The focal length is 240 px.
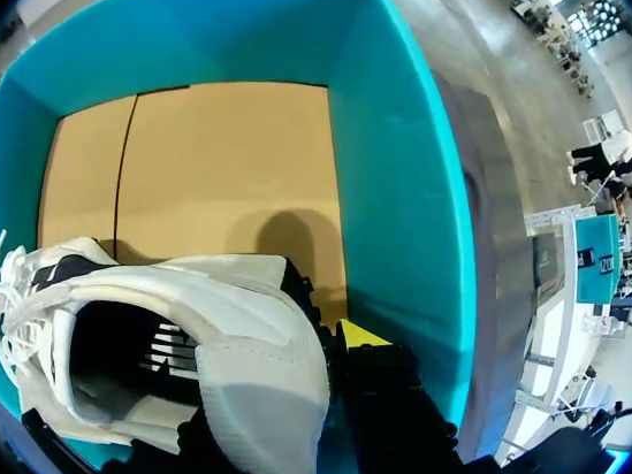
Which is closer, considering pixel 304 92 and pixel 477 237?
pixel 304 92

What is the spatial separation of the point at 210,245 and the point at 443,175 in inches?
6.74

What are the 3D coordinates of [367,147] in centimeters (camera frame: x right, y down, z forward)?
(3.4, -5.9, 15.0)

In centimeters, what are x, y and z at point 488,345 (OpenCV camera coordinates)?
(23.6, 15.1, 24.6)

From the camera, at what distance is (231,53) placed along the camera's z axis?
6.27 inches

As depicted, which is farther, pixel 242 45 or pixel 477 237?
pixel 477 237

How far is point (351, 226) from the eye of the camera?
19.0 centimetres

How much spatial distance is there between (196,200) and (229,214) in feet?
0.106

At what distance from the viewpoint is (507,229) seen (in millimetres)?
275

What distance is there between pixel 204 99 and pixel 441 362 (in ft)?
0.895

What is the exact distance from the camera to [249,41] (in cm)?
14.9

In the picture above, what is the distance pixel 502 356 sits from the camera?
0.839ft

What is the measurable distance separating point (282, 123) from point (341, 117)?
0.180 feet

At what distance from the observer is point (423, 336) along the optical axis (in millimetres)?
105

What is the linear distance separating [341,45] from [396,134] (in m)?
0.119

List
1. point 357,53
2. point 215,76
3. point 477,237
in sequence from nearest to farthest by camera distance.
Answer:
point 357,53
point 215,76
point 477,237

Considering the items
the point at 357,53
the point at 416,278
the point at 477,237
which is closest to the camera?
the point at 416,278

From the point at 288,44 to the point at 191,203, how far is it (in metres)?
0.160

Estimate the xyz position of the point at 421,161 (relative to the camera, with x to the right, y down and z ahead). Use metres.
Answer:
(0.048, -0.034, 0.099)

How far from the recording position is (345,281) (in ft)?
0.668

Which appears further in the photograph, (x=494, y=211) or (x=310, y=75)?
(x=494, y=211)

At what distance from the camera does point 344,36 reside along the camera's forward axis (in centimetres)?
14.8

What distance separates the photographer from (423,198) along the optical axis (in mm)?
102
